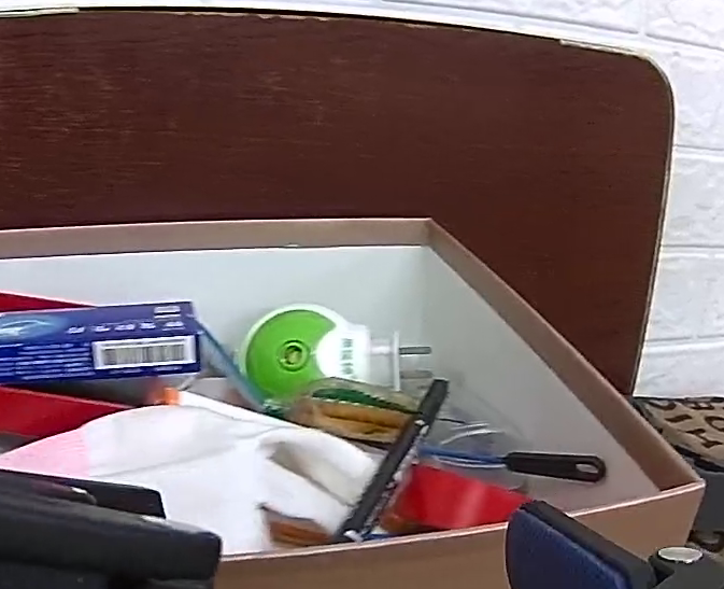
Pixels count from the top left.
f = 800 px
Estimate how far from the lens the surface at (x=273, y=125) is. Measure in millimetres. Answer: Maybe 426 millimetres.
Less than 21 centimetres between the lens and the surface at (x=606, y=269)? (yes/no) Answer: no
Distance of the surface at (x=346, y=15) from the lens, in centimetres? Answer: 42.0 centimetres or so.
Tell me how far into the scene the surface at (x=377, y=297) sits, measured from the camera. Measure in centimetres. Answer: It's 45.3 centimetres away.
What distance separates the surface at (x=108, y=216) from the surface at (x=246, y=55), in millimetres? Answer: ~114 millimetres
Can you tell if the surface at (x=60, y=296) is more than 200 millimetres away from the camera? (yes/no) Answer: yes
